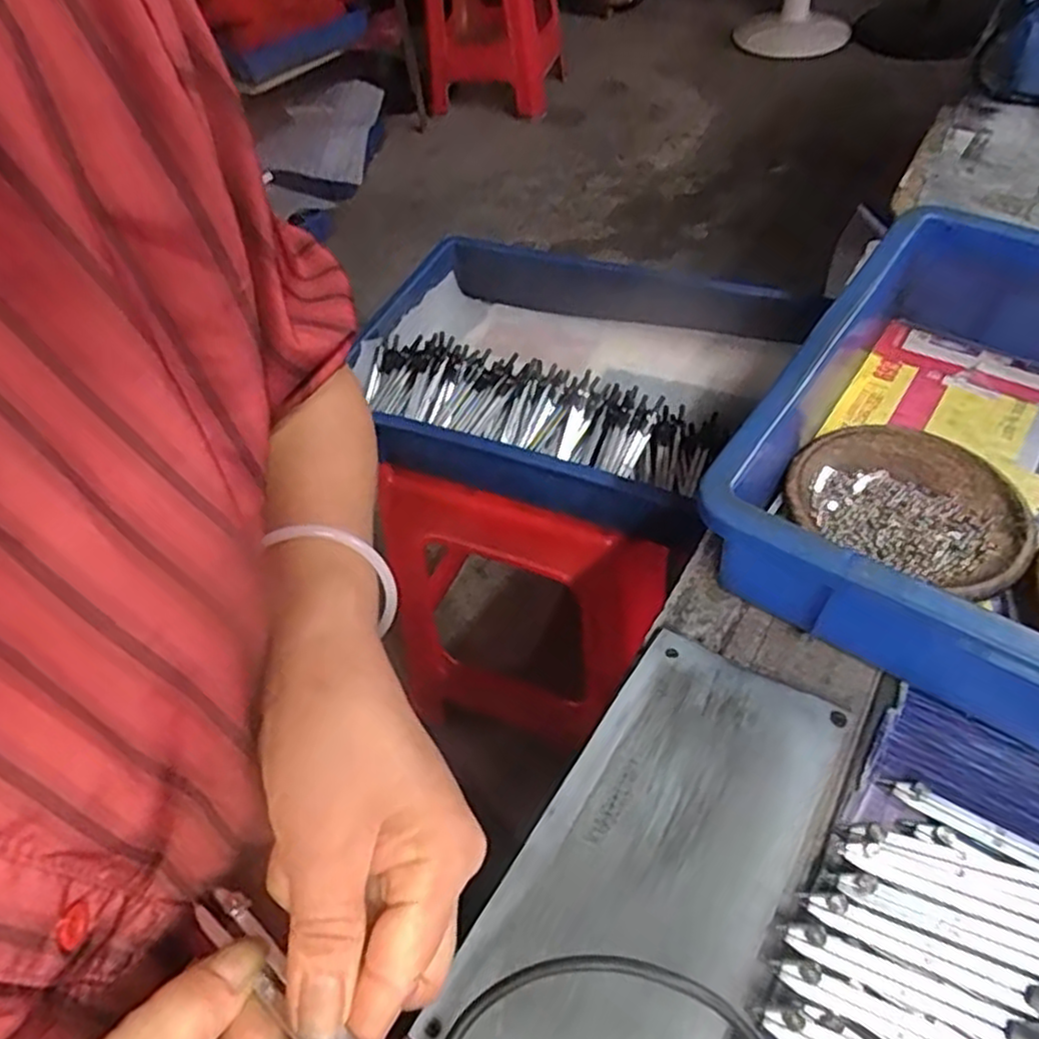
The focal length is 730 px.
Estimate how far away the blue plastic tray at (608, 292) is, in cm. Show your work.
Edge pixels: (415, 267), (805, 338)
Physical size ≈ 38.4 cm
Size in the image = sqrt((805 - 415)^2 + (338 - 267)^2) = 396 px
Depth = focal length * physical size / size in the image = 730 * 38.4 / 396 = 70.8 cm
